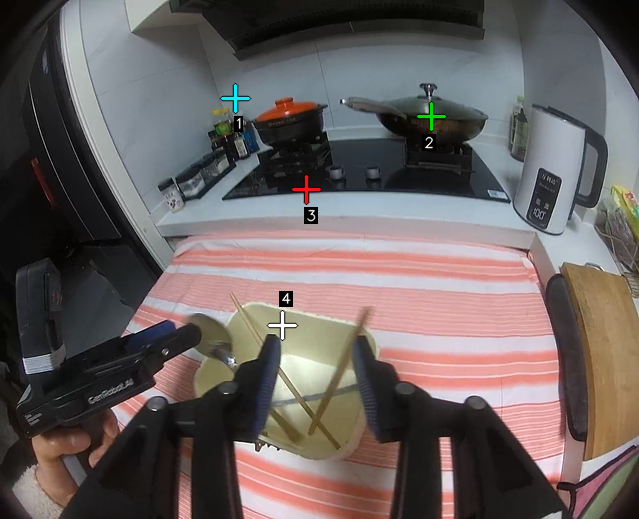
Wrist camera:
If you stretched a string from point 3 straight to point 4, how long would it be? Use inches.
16.3

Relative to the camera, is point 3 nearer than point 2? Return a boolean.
False

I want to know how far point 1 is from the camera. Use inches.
32.5

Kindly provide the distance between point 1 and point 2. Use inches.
33.6

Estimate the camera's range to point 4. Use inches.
10.7

